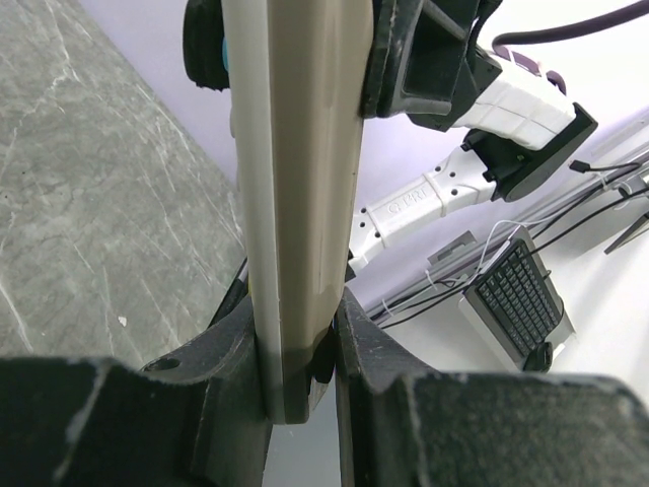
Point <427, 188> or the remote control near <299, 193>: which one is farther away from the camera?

point <427, 188>

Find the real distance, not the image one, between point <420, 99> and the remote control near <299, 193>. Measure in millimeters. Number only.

70

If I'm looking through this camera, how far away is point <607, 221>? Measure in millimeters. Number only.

755

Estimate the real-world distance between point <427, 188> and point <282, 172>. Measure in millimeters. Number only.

419

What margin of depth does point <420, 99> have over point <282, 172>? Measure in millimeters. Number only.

54

